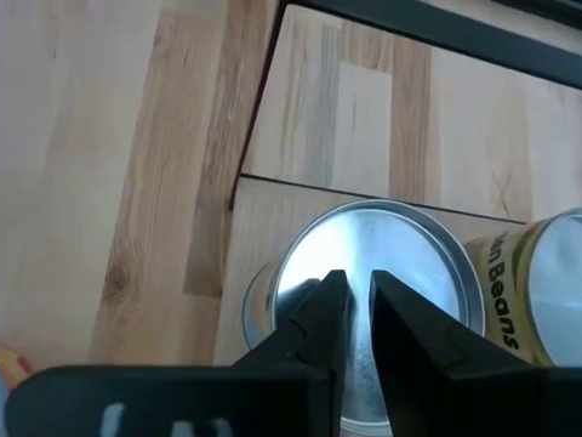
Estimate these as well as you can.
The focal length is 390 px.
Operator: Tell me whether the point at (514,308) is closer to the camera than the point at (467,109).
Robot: Yes.
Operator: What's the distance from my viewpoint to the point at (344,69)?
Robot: The camera is 300 millimetres from the point at (344,69).
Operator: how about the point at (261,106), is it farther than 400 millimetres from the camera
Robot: No.
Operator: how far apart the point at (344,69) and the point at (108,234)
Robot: Close to 203 millimetres.
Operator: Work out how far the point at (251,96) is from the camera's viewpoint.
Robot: It's 279 millimetres away.
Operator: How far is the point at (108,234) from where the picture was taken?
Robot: 237 millimetres or so.
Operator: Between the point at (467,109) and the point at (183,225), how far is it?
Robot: Looks like 243 millimetres.
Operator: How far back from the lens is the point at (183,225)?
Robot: It's 248 millimetres away.
